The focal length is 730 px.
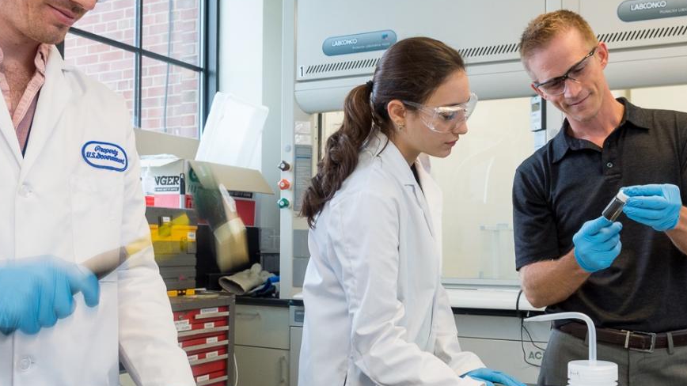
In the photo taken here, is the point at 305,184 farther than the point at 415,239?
Yes

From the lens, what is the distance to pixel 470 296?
10.4 feet

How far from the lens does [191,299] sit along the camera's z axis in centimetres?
312

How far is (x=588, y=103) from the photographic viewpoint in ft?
6.23

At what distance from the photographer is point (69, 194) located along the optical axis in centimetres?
119

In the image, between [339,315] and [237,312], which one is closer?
[339,315]

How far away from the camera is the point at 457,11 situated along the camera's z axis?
327 cm

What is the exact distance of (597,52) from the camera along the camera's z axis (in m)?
1.93

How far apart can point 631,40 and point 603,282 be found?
150 cm

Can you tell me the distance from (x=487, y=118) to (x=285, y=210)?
3.57ft

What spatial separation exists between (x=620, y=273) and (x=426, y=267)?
1.58 feet

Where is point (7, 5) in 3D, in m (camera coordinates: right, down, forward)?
(-0.53, -0.30, 1.18)

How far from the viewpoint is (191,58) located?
4.70 metres

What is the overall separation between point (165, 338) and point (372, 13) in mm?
2494

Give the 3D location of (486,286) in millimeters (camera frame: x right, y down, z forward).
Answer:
(673, 442, 3437)

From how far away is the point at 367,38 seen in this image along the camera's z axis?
3431 mm

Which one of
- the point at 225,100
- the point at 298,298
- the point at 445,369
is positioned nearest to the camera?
the point at 445,369

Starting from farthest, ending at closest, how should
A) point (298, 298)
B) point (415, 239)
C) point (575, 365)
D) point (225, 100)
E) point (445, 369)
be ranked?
point (225, 100) > point (298, 298) > point (415, 239) > point (445, 369) > point (575, 365)

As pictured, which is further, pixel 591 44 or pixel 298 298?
pixel 298 298

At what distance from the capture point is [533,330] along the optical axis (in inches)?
111

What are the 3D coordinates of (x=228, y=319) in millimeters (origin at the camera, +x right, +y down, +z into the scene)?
(-536, 592, 3391)

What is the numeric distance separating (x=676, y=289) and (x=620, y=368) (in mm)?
241

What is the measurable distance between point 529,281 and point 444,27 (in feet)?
5.61
